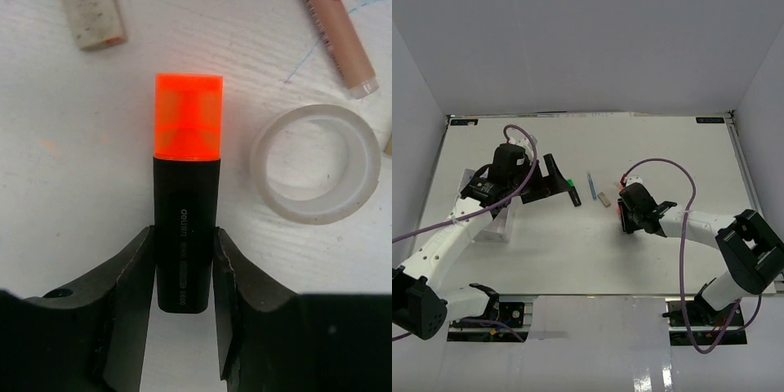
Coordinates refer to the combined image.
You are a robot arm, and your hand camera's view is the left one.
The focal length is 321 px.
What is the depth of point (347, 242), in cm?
15.4
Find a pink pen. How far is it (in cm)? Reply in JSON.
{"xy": [341, 45], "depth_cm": 12.6}
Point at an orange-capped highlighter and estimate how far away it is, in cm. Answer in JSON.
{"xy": [185, 163], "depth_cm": 12.4}
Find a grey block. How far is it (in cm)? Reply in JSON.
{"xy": [97, 20], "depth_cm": 12.6}
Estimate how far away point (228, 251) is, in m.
0.112
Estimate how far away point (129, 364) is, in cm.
8.3
